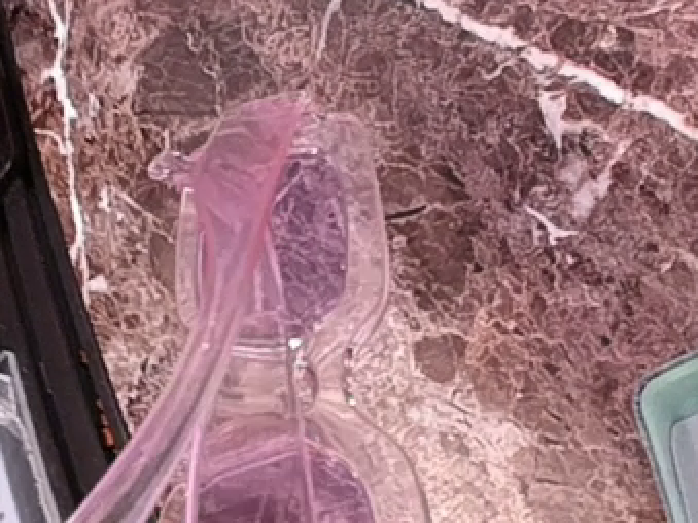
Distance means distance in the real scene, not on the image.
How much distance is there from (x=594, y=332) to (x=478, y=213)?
5.3 centimetres

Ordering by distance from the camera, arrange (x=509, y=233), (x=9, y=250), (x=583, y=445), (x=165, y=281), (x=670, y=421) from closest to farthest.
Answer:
(x=670, y=421), (x=583, y=445), (x=509, y=233), (x=165, y=281), (x=9, y=250)

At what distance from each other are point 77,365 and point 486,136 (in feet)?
0.68

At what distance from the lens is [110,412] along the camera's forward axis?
28.3cm

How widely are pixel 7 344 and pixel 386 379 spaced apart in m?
0.22

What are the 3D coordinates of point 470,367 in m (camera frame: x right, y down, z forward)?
(0.036, 0.031, 0.206)

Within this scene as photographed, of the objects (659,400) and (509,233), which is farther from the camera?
(509,233)

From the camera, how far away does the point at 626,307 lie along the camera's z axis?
0.608ft

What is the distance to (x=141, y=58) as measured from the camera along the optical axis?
331mm

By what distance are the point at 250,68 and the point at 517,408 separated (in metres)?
0.18

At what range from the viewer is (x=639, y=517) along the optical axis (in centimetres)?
16.9

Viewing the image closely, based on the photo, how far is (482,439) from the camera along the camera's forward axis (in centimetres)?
19.8

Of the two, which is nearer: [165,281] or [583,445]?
[583,445]

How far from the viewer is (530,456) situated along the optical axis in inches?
7.48

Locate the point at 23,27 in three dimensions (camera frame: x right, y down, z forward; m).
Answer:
(-0.215, -0.157, 0.418)

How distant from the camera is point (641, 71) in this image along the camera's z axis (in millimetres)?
198

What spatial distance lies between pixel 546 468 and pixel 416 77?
0.448 ft

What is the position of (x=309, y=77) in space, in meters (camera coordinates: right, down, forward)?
(-0.015, -0.071, 0.267)

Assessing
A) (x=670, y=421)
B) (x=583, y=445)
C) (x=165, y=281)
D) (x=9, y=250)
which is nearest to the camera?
(x=670, y=421)

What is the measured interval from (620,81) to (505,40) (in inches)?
1.71

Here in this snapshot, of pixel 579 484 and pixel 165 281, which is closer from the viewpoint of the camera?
pixel 579 484

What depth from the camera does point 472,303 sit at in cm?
21.1

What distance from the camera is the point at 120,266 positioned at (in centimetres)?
30.0
